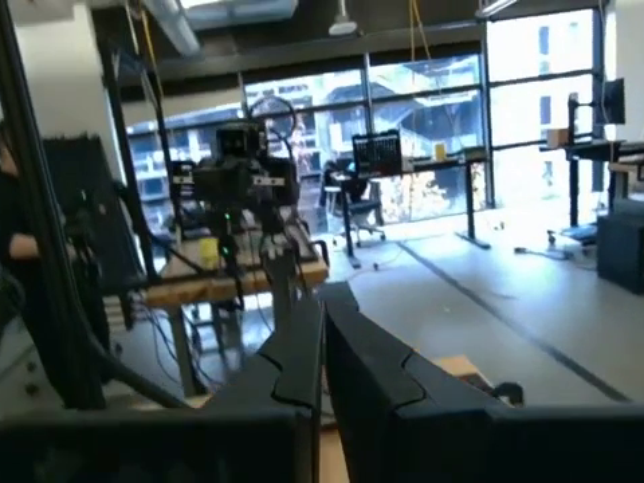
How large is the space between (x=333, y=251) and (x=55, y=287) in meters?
4.63

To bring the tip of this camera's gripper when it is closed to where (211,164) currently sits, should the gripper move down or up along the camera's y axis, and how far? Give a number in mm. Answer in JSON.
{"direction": "up", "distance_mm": 118}

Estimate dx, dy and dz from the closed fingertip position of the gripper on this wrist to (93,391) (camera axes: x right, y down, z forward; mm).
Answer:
(-407, 247, 633)

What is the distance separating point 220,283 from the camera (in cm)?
180.1

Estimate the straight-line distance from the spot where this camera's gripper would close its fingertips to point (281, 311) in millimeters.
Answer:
777

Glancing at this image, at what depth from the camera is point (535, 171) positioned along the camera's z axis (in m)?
5.22

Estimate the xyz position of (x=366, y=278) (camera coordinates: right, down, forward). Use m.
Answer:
(0.426, 0.357, 4.298)

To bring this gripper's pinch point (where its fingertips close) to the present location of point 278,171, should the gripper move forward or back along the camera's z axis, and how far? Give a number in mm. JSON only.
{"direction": "forward", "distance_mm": 496}

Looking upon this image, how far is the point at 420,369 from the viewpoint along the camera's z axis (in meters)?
0.07

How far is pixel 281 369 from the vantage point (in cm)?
6.8

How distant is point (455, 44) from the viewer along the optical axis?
509.2 cm

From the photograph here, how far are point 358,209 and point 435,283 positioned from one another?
5.366 feet

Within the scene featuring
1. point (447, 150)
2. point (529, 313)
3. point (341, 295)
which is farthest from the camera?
point (447, 150)

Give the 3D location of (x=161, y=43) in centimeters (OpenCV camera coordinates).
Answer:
(-188.4, -232.5, 498.2)

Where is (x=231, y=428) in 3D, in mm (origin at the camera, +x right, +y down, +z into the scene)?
(-7, 15, 34)

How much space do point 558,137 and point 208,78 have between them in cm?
384.5

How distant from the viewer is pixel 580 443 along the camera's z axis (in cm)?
3.8

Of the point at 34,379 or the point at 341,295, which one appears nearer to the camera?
the point at 341,295

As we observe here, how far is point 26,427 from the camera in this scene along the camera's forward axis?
3.2cm

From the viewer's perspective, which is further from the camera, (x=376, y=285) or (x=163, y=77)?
(x=163, y=77)

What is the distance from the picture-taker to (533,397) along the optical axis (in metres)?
2.29

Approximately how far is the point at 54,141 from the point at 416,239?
4.21 meters

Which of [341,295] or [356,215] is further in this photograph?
[356,215]

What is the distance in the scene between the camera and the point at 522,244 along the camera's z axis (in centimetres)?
478.1

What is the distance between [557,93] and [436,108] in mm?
1340

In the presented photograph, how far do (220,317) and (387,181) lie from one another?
8.972ft

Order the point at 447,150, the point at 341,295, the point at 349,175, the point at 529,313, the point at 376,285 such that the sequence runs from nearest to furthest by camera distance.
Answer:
the point at 341,295 < the point at 529,313 < the point at 376,285 < the point at 349,175 < the point at 447,150
